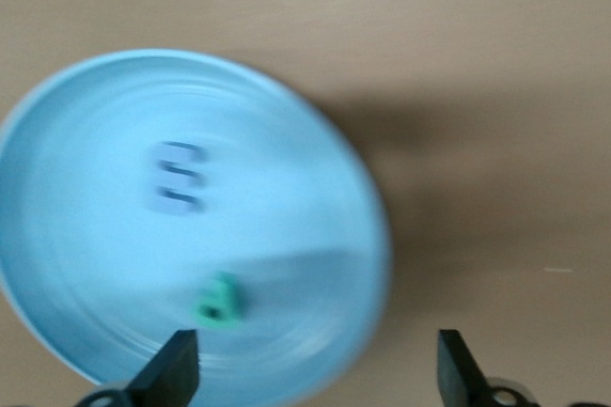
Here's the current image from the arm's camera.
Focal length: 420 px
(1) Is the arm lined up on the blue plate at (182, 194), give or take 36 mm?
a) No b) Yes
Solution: a) No
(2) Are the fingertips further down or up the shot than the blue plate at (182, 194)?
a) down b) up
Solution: a) down
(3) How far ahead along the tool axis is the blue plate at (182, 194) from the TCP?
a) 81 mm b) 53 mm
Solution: b) 53 mm
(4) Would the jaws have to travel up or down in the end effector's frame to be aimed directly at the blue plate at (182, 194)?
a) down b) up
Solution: b) up
